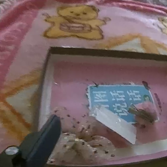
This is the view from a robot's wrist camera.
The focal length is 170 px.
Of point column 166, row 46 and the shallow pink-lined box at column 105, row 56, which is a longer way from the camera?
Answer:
Point column 166, row 46.
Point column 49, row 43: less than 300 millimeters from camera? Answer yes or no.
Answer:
No.
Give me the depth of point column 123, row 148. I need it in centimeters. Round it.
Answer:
23 centimeters.
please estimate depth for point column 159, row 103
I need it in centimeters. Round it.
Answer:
30 centimeters.
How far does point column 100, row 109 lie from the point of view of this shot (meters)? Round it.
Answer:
0.25 meters.
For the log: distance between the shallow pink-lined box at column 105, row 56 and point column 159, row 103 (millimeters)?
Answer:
146 millimeters.
